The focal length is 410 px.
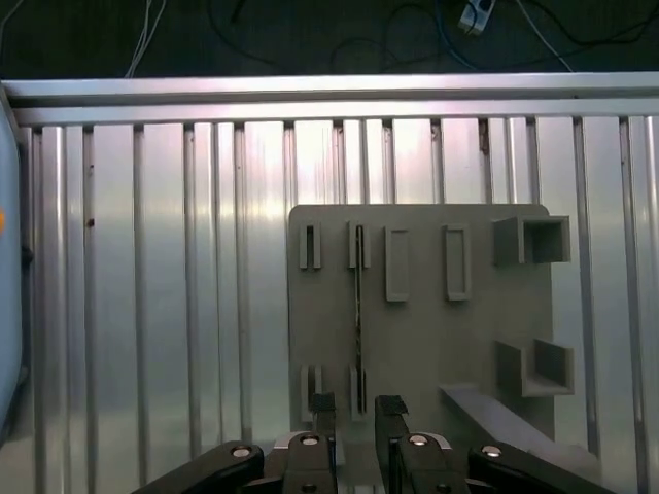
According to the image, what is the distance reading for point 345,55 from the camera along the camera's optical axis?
46.99 inches

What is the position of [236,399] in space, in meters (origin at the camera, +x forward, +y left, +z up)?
(0.317, 0.071, -0.114)

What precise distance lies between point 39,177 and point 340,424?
307 mm

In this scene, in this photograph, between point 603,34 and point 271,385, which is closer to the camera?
point 271,385

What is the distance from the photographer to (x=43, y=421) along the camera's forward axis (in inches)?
12.29

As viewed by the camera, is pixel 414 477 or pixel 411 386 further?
pixel 411 386

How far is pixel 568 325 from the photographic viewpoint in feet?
1.072

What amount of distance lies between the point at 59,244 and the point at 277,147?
0.616 feet

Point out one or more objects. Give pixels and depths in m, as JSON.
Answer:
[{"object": "table", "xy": [155, 289], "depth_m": 0.318}, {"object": "grey holder plate", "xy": [422, 329], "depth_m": 0.316}]

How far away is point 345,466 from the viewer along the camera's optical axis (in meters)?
0.312

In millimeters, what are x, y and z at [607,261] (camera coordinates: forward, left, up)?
(330, -229, -7)

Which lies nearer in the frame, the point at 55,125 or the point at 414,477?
the point at 414,477

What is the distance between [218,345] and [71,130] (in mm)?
207

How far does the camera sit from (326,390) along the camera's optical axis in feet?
1.012

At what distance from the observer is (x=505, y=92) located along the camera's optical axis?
333 millimetres

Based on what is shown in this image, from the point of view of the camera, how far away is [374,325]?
12.40 inches

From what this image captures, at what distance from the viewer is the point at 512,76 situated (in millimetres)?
333

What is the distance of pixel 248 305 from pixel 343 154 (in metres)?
0.142
